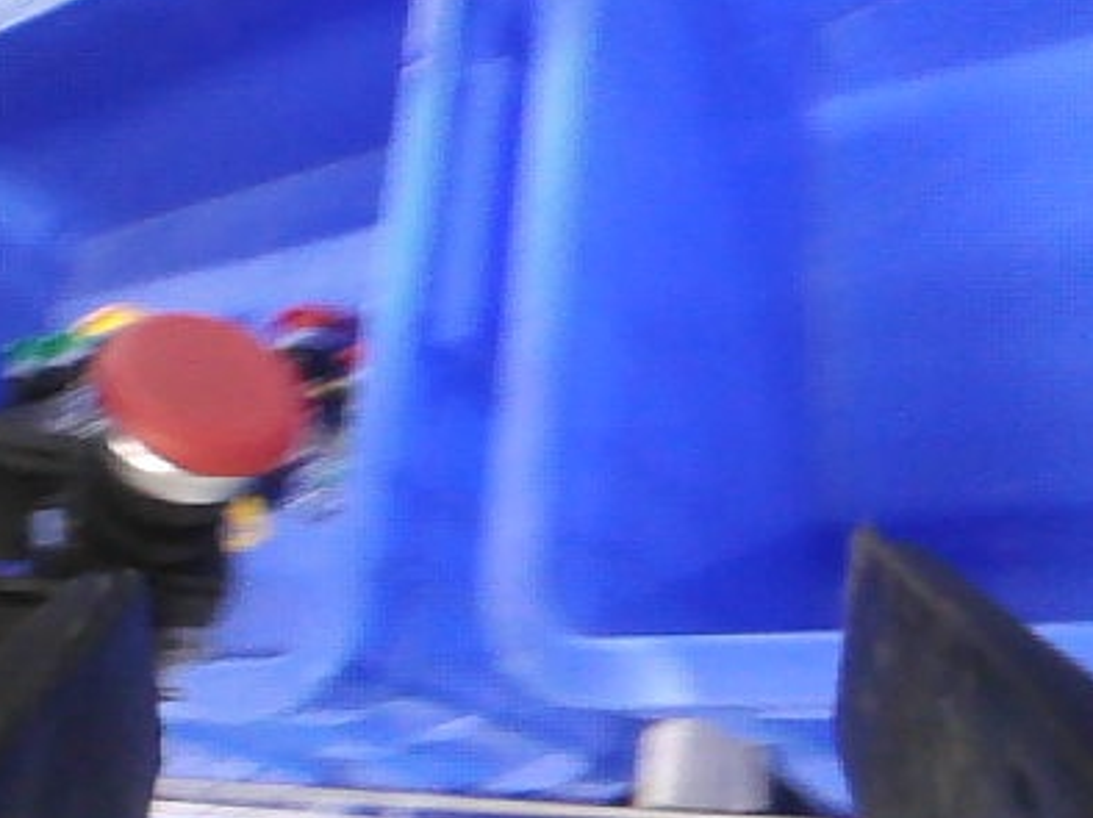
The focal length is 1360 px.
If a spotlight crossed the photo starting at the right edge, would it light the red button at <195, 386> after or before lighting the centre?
after
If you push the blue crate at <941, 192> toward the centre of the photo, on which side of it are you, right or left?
right
